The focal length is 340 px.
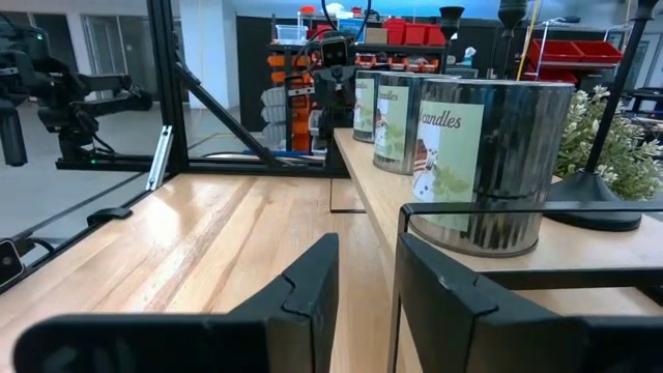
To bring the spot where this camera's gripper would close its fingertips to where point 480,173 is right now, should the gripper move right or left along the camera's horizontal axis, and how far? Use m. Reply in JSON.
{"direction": "right", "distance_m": 0.063}

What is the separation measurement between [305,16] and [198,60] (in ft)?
6.197

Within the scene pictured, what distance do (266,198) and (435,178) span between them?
19.40 inches

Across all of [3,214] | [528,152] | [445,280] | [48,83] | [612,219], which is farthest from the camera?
[3,214]

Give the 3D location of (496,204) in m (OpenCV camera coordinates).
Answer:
(0.082, 0.008, 0.167)

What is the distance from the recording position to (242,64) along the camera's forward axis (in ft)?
11.765

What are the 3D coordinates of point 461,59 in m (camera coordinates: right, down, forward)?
(1.466, -1.473, 3.801)

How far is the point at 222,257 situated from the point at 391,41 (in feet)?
7.032

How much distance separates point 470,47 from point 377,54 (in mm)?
2146

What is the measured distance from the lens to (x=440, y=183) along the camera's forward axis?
0.591 feet

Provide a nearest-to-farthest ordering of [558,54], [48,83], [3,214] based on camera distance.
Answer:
[48,83], [3,214], [558,54]

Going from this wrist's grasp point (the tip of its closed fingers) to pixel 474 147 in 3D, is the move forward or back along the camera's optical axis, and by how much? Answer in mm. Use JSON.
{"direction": "forward", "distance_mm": 55}

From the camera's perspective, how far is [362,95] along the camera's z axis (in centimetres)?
43.2

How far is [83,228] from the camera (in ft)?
1.665

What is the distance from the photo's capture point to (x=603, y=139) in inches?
8.82

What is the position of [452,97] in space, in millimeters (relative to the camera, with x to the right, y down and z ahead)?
(59, -45, 165)

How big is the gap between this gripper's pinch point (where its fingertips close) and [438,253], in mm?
27

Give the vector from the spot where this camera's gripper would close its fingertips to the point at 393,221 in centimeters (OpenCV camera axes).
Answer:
(2.8, 0.2, 10.7)

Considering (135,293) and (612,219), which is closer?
(612,219)

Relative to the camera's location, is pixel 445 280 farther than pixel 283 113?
No

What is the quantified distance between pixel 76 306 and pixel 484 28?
432.5cm

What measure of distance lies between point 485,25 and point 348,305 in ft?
13.791

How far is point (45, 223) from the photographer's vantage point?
230.8 cm

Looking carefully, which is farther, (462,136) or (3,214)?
(3,214)

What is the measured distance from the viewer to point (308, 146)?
8.638 ft

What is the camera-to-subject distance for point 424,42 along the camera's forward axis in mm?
2178

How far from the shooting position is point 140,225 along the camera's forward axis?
1.706ft
